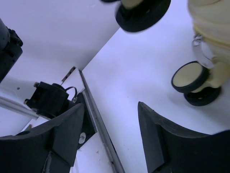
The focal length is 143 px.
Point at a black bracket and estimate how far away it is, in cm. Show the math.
Position in the image: (50, 99)
Opposite edges: (40, 114), (58, 84)
Size in pixels = sqrt((58 - 40)**2 + (114 - 84)**2) = 35 px
Actual size ~ 8.3 cm
Distance from the camera = focal length * actual size / size in pixels = 143 * 8.3 / 35 = 33.9 cm
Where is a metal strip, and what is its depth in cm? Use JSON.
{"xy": [97, 119], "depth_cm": 38.4}
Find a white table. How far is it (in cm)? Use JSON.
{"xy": [143, 64], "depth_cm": 36.1}
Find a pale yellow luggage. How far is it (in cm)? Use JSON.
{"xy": [212, 21], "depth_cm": 15.5}
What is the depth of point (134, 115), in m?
0.301
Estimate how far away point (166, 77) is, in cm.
29.2
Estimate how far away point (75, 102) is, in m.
0.495
